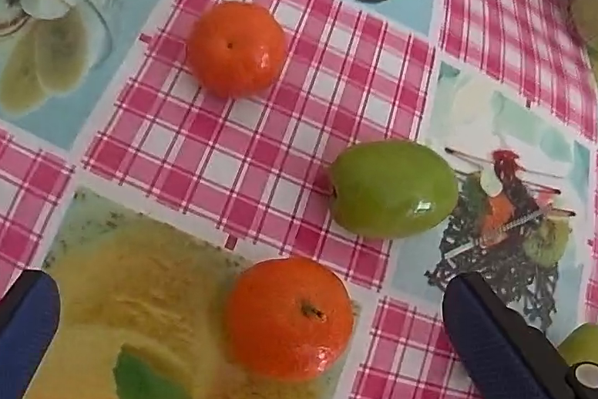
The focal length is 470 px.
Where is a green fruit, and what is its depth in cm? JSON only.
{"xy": [394, 188], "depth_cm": 15.6}
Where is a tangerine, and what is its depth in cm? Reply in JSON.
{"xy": [287, 310], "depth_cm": 13.0}
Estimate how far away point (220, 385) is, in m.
0.147
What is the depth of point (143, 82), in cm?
18.5
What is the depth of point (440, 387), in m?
0.162
